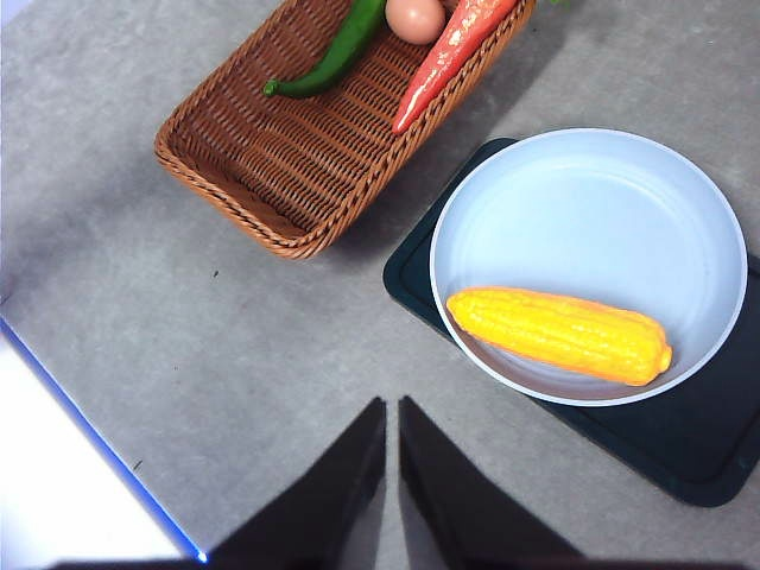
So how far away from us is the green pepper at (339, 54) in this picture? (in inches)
18.3 in.
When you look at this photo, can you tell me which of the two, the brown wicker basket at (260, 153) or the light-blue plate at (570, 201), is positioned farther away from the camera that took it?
The brown wicker basket.
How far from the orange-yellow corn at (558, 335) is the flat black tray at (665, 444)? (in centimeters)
9.2 cm.
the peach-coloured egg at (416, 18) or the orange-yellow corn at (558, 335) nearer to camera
The orange-yellow corn.
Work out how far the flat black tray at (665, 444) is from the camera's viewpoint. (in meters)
0.326 m.
